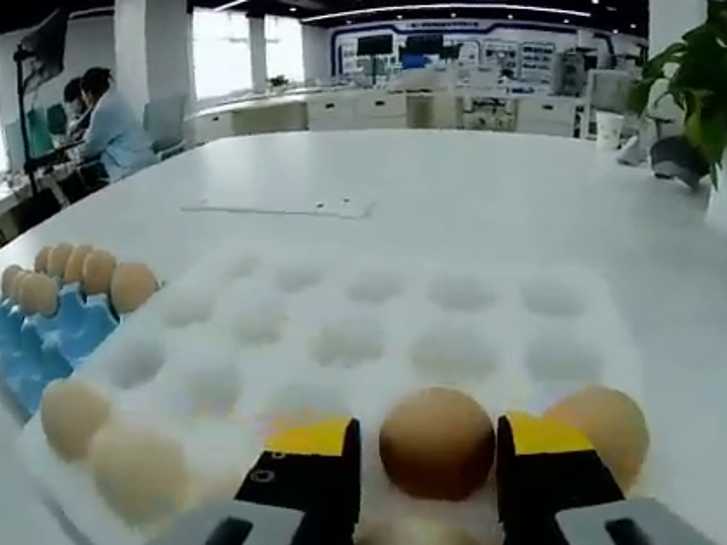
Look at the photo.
Prompt: Estimate, in the real 3D scene, the distance from the point at (717, 298) to the point at (306, 161). Measure in metres.
Response: 0.668 meters.

Prompt: What is the depth value of the point at (473, 530)? Measure in metres.
Response: 0.089 meters.

Prompt: From where the camera stands, is the point at (221, 446) or the point at (305, 303) closer?
Response: The point at (221, 446).

Prompt: What is the distance between the point at (305, 303) and the point at (473, 530), measured point to point? Measure in metres.
Response: 0.153 meters.

Prompt: is the camera less than 2 meters away from the point at (291, 117)
Response: Nope.

